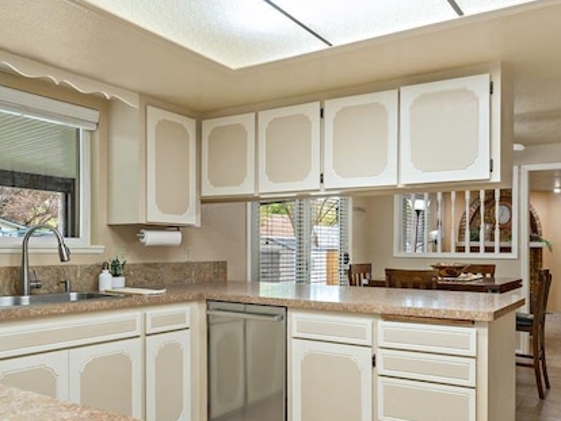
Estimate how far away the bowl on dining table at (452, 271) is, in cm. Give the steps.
Edges: (431, 267), (468, 266)
Physical size ≈ 34.6 cm
Apparent size = √((468 − 431)² + (267 − 266)²) = 37 px
Focal length ≈ 510 px
Distance from the camera = focal length × physical size / apparent size = 510 × 34.6 / 37 = 476.9 cm
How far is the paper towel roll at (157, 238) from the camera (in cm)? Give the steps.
Edges: (137, 237), (182, 237)
Physical size ≈ 30.1 cm
Apparent size = 182 − 137 = 45 px
Distance from the camera = focal length × physical size / apparent size = 510 × 30.1 / 45 = 341.1 cm
